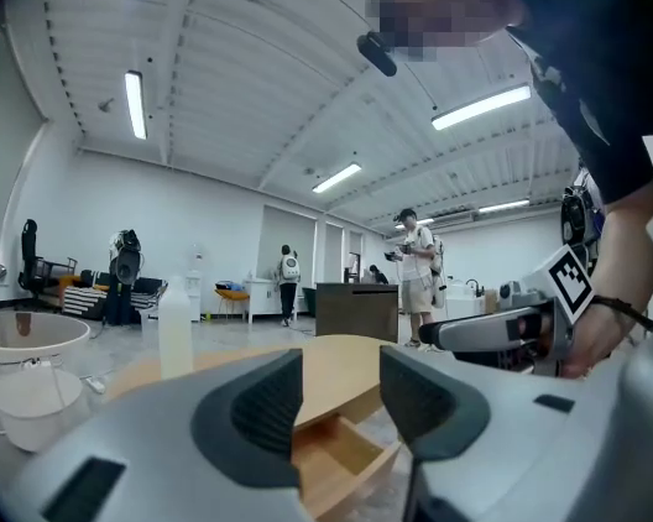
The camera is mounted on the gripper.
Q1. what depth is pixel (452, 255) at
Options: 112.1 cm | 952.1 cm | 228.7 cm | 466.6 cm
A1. 466.6 cm

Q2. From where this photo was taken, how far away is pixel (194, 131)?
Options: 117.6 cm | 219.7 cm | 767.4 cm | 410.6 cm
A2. 219.7 cm

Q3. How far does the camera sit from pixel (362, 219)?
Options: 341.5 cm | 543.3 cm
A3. 543.3 cm

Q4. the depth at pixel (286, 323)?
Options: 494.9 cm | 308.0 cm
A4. 308.0 cm

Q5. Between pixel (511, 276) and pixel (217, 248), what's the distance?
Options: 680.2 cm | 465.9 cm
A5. 680.2 cm

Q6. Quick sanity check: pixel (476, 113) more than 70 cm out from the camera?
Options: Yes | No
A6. Yes

